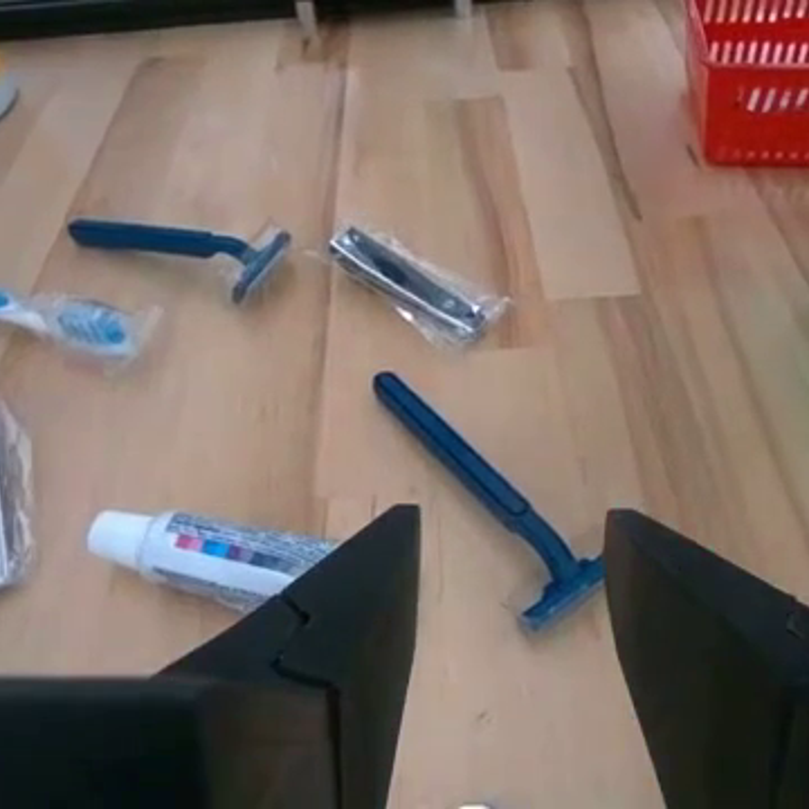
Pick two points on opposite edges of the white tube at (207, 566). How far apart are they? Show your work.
Actual size ~ 2.1 cm
Endpoints: (203, 593), (215, 522)
Apparent size = sqrt((215 - 203)**2 + (593 - 522)**2) = 72 px
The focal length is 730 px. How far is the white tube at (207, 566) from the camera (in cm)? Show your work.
Depth = focal length * actual size / apparent size = 730 * 2.1 / 72 = 21.3 cm
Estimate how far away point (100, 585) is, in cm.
23.5
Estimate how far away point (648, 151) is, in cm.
37.8
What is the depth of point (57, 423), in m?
0.278
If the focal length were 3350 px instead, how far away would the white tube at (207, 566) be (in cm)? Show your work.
Depth = focal length * actual size / apparent size = 3350 * 2.1 / 72 = 97.7 cm
